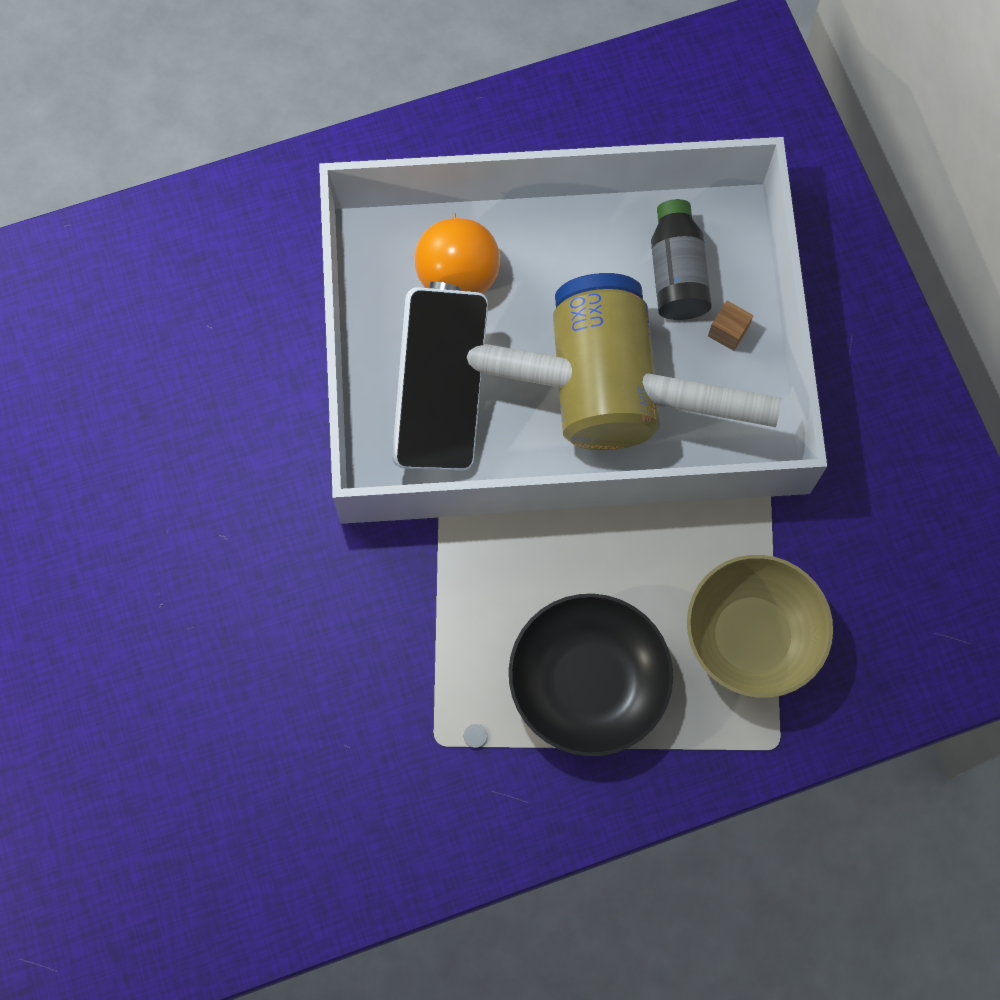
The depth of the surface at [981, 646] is 1.36 m.
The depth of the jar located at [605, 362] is 1.35 m.
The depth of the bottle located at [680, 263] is 1.41 m.
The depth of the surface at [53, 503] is 1.40 m.
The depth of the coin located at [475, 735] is 1.34 m.
